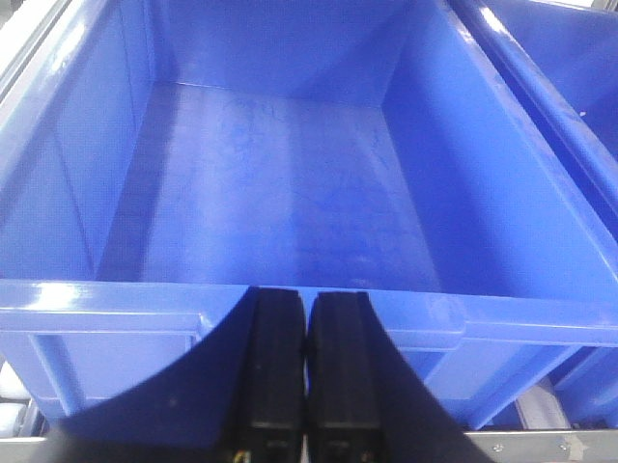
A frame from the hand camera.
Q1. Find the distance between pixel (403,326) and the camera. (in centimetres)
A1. Approximately 21.3 cm.

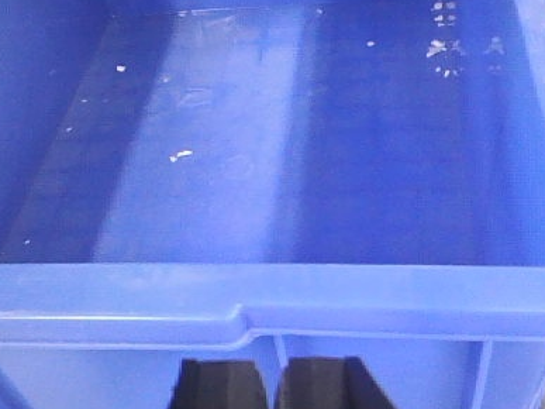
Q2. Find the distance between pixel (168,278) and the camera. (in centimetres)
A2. Approximately 22.1 cm.

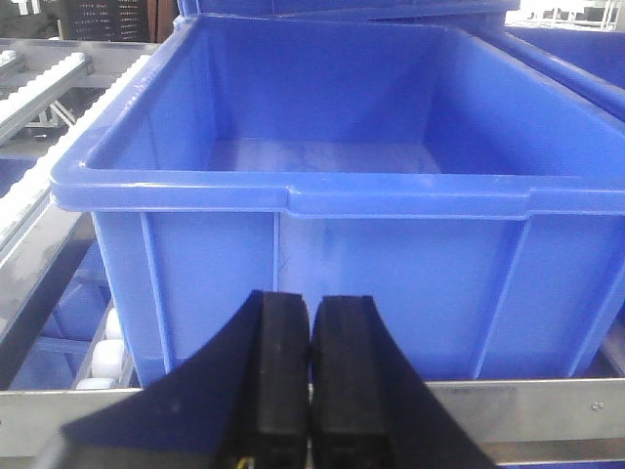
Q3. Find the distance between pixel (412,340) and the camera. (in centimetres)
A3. Approximately 31.5 cm.

